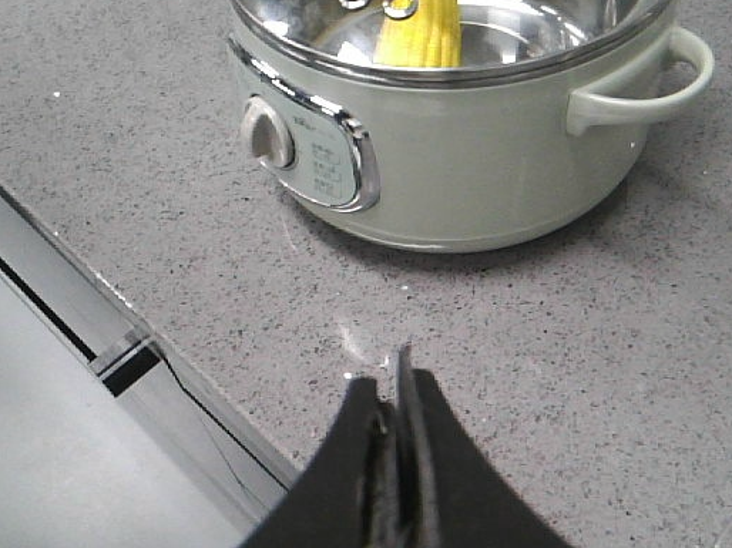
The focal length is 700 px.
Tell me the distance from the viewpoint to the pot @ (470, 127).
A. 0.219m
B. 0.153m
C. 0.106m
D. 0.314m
D
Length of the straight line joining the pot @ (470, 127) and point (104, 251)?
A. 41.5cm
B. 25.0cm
B
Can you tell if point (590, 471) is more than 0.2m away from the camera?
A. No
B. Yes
B
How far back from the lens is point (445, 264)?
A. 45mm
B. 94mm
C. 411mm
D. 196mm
C
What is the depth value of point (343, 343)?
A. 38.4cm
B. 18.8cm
A
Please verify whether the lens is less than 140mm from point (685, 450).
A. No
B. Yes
A
